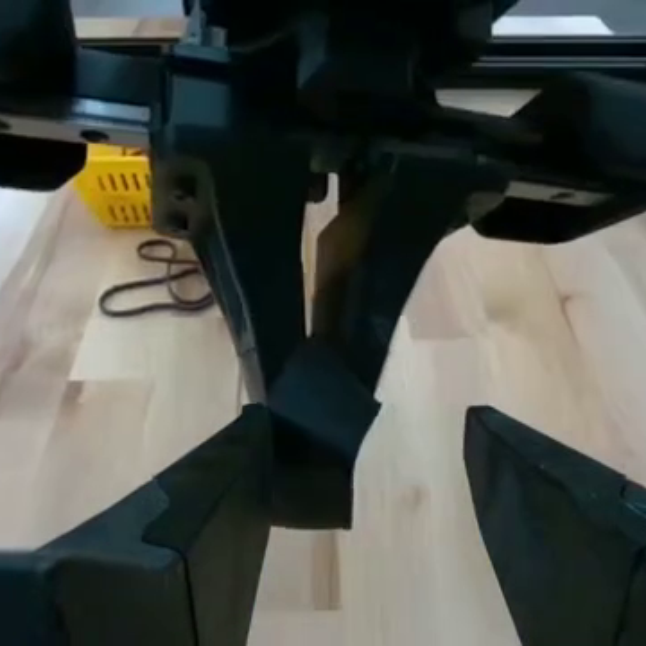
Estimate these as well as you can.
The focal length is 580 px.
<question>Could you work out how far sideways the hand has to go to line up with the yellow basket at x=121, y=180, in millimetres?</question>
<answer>left by 127 millimetres</answer>
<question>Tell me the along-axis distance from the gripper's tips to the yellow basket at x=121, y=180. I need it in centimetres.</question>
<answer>25.2 centimetres</answer>
